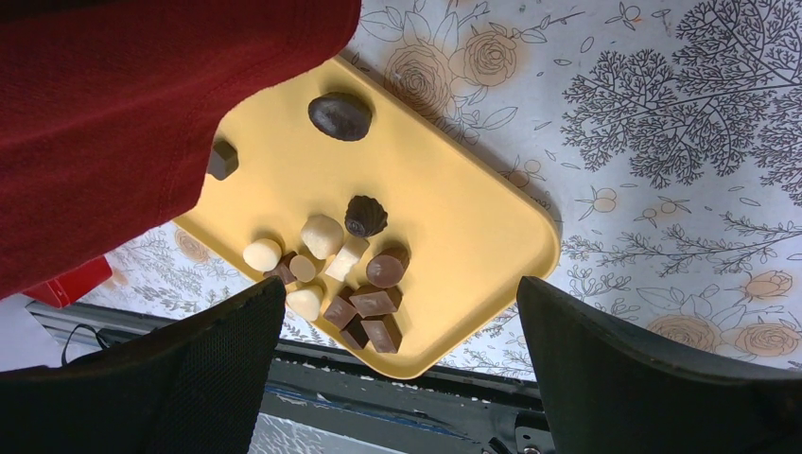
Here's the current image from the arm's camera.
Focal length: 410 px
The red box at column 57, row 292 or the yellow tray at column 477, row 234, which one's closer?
The yellow tray.
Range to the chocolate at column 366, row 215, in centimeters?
27.1 cm.
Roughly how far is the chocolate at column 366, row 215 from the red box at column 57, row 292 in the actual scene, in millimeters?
395 mm.
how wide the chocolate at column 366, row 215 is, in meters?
0.028 m.
